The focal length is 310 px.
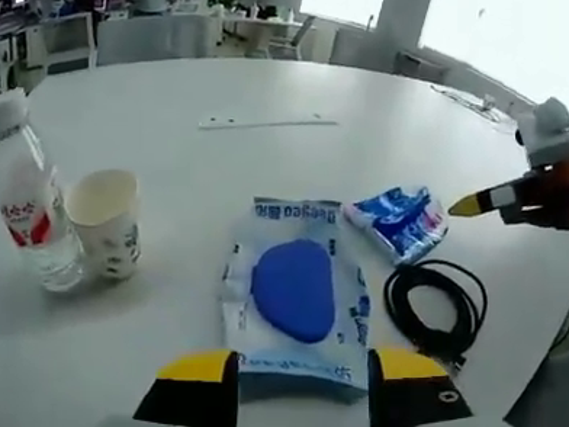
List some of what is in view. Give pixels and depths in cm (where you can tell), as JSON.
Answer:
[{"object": "paper cup", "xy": [106, 221], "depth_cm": 19.6}, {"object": "coiled black cable", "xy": [433, 305]}, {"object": "blue mouse", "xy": [295, 294], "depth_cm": 26.0}, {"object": "thin white strip", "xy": [266, 122], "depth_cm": 56.4}, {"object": "blue tissue pack", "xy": [401, 221], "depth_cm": 34.5}, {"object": "white round table", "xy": [266, 76], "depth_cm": 85.6}]

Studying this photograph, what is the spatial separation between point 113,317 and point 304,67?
42.07 inches

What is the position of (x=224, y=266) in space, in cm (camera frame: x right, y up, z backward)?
(-5.8, -5.0, -28.5)

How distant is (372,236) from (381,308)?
9.4cm

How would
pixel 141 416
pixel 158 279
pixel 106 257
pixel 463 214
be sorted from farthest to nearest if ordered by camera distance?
1. pixel 463 214
2. pixel 158 279
3. pixel 106 257
4. pixel 141 416

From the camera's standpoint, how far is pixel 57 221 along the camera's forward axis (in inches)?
7.43

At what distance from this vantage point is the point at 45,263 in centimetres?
19.5

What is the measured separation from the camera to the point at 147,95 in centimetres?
61.7

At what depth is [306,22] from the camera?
2611mm

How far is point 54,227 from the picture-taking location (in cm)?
18.7

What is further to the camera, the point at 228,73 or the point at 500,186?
the point at 228,73

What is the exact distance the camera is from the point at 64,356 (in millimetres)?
178

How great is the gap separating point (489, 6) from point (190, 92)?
8.801 feet

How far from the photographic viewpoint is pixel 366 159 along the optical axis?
51.8cm

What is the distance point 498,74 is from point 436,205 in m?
2.458

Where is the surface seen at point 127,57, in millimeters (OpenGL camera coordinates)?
(-588, 573, -916)

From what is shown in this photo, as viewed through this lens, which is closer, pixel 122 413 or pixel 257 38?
pixel 122 413

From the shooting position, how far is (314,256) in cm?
29.8
